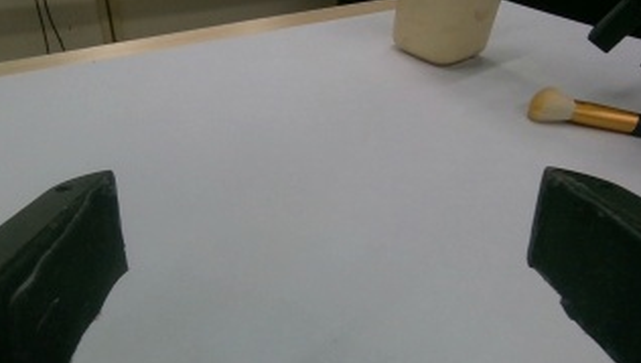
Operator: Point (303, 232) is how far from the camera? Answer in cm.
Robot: 25.1cm or so.
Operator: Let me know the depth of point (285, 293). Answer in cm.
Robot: Looks like 21.7cm.
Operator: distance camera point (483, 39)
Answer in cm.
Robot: Roughly 46.2cm from the viewpoint.
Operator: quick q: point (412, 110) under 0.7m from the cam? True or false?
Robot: True.
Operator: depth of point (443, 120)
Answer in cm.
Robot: 36.7cm from the camera.
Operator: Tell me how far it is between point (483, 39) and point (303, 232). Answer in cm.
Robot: Just about 32.7cm.
